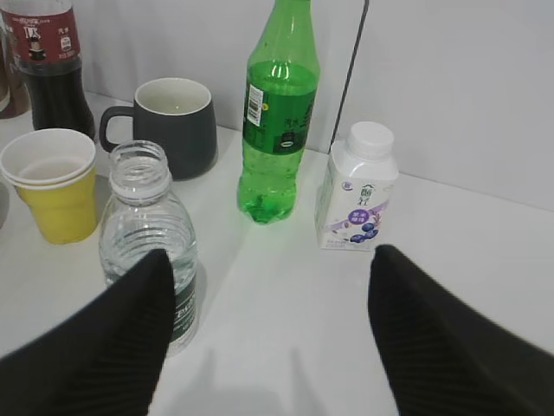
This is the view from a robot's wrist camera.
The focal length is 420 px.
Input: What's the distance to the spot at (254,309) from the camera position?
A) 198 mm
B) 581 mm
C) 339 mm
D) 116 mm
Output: C
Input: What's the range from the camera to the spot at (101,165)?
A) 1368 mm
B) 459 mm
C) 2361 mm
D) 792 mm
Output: B
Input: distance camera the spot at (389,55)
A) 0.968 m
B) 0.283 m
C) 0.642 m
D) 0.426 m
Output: D
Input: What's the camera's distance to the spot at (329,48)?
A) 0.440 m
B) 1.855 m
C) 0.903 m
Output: A
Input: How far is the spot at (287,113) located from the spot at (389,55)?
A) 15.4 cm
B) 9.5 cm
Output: A
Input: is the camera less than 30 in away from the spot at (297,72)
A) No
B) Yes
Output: B
